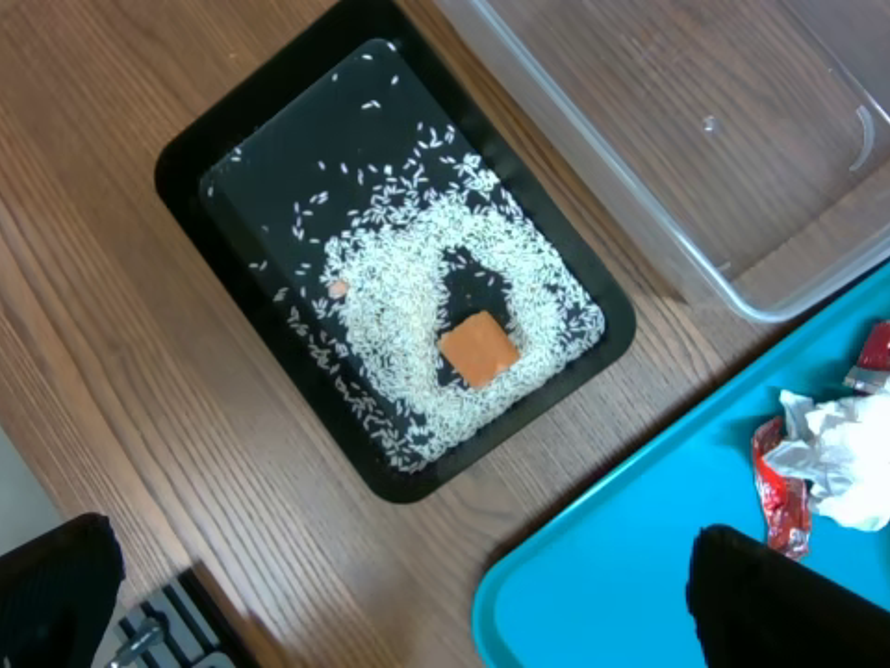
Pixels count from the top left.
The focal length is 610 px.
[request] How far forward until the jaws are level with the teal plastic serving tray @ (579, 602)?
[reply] Estimated 0.197 m.
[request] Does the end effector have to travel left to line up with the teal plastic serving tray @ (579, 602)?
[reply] nope
